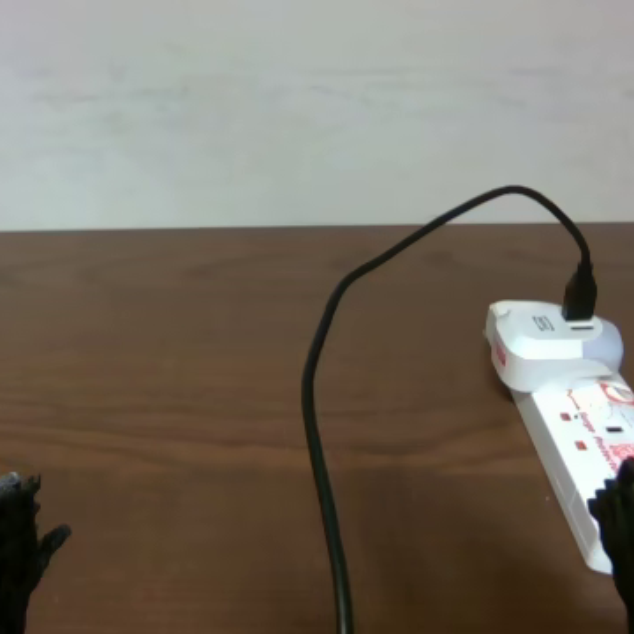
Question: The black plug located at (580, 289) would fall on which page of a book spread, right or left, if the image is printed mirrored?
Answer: left

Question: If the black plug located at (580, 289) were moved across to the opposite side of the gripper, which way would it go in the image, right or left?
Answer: left

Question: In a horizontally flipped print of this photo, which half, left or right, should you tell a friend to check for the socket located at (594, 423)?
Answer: left

